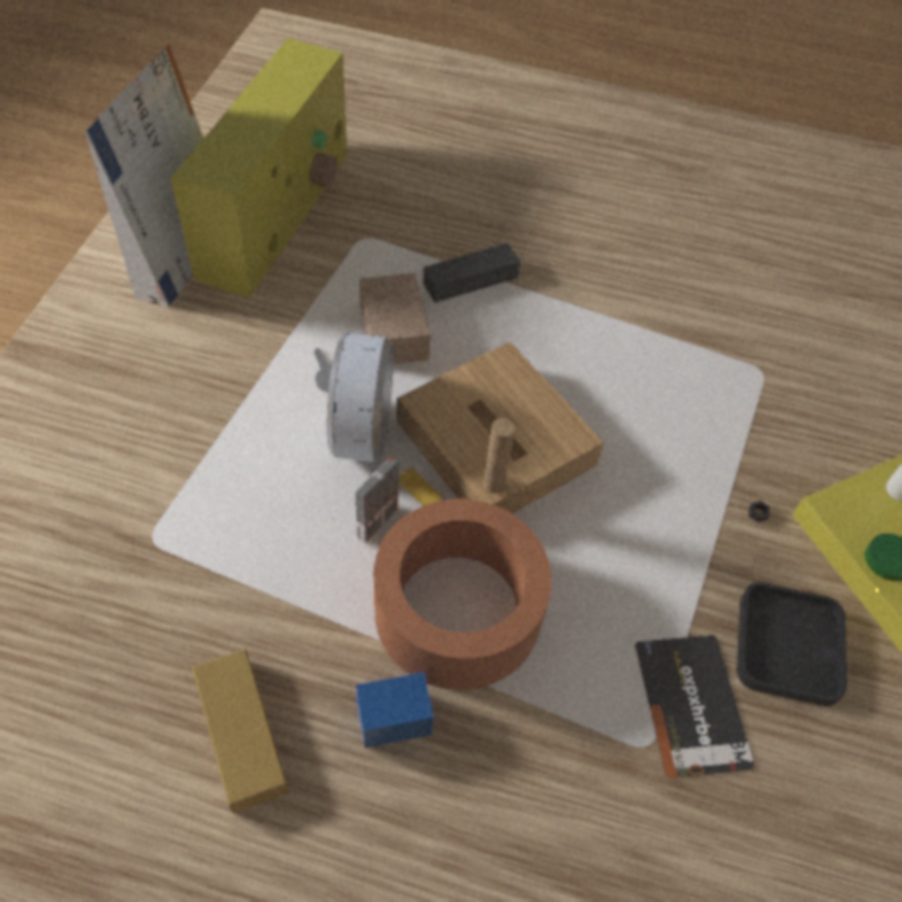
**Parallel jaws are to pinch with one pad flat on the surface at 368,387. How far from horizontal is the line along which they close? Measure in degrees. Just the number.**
61

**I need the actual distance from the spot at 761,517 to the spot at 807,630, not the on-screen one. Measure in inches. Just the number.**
3.3

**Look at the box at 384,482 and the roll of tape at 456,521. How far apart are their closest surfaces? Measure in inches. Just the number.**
0.9

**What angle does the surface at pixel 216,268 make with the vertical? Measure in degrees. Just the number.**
0

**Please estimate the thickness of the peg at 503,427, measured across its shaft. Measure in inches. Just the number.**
0.5

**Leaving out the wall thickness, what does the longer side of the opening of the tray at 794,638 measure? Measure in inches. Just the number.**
2.6

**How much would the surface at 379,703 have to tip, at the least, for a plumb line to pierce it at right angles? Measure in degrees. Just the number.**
0

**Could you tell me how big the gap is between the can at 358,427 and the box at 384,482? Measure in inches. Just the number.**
0.7

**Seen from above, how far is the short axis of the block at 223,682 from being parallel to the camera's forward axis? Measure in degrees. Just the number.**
68

